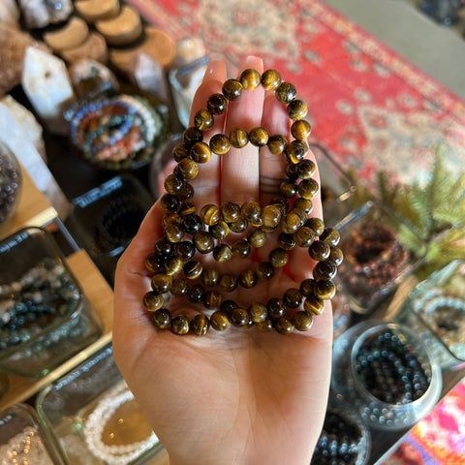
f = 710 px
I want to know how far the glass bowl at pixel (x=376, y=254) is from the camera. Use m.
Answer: Roughly 0.479 m.
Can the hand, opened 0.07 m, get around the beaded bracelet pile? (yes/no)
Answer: No.
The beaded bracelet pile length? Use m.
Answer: Roughly 0.139 m.
